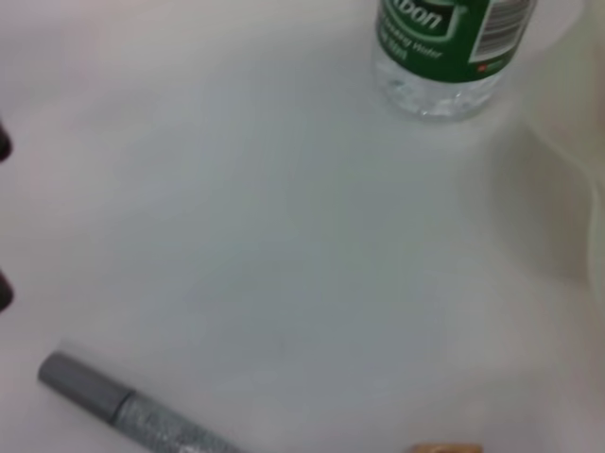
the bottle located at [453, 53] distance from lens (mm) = 215
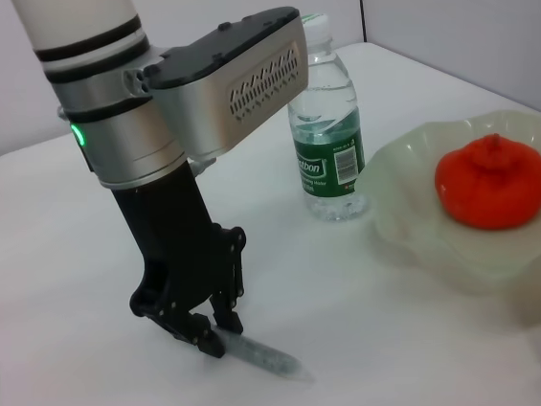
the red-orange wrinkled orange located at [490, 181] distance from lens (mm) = 454
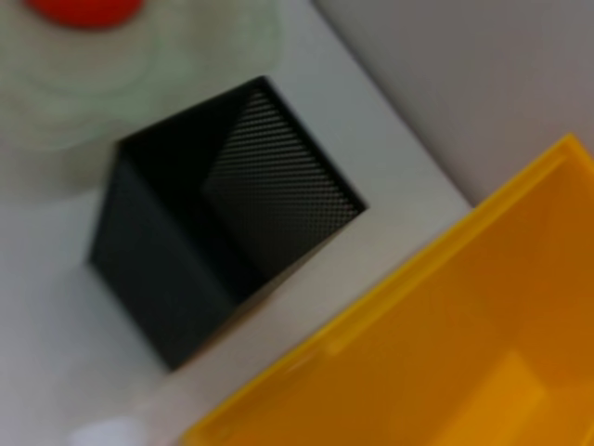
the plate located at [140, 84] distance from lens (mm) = 333
